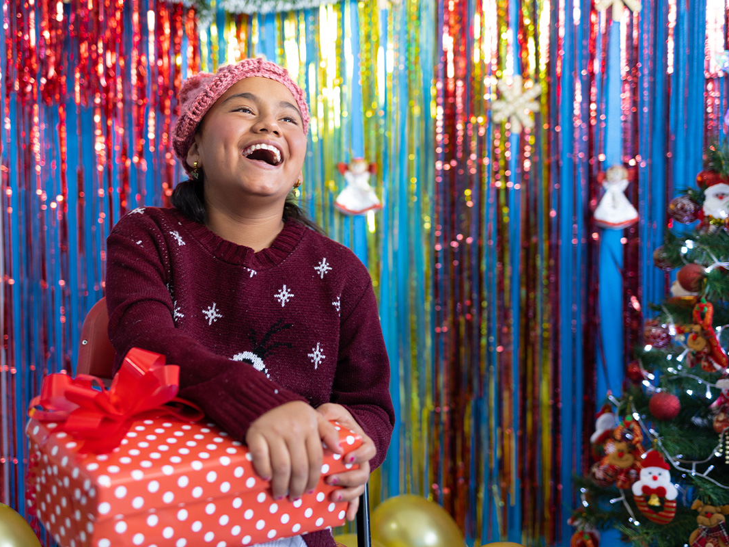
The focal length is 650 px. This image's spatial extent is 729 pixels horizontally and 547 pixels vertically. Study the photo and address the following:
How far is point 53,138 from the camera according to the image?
2.36m

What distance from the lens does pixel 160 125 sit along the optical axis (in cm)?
252

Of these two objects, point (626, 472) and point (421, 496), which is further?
point (421, 496)

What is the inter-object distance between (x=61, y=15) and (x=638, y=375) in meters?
2.31

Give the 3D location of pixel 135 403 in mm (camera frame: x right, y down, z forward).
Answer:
(-255, 145, 721)

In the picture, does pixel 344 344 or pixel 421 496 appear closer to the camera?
pixel 344 344

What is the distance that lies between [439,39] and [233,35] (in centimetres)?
82

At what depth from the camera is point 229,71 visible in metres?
1.21

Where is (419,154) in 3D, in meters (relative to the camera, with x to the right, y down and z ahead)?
(0.22, -0.47, 2.60)

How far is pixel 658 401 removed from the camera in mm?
1766

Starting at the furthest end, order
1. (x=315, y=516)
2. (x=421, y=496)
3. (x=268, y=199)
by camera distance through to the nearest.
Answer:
1. (x=421, y=496)
2. (x=268, y=199)
3. (x=315, y=516)

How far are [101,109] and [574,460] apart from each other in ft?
7.34

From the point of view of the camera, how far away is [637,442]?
1837 millimetres

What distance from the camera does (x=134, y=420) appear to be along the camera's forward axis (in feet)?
2.50

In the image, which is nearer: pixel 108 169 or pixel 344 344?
pixel 344 344

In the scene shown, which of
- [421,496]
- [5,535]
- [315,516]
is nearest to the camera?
[315,516]

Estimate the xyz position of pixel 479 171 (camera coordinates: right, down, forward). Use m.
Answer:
(0.45, -0.40, 2.56)

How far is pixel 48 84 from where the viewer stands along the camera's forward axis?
7.70 ft

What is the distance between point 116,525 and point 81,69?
217 cm

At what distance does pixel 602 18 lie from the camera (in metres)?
2.45

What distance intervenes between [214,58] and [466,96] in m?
1.01

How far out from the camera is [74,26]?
2.38 meters

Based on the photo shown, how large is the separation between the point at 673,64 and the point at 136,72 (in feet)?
6.57
